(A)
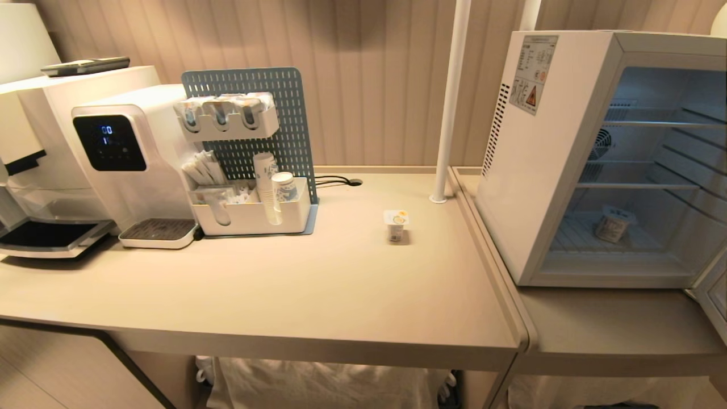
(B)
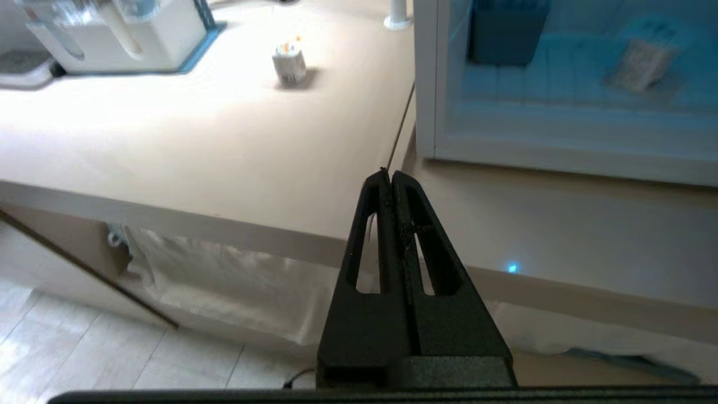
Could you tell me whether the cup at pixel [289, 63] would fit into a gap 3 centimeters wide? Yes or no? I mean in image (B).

No

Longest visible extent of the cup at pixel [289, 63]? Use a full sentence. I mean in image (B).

The estimate for the length of the cup at pixel [289, 63] is 7.0 centimeters.

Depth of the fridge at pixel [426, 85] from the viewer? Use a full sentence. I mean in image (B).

From the look of it, the fridge at pixel [426, 85] is 36.6 centimeters from the camera.

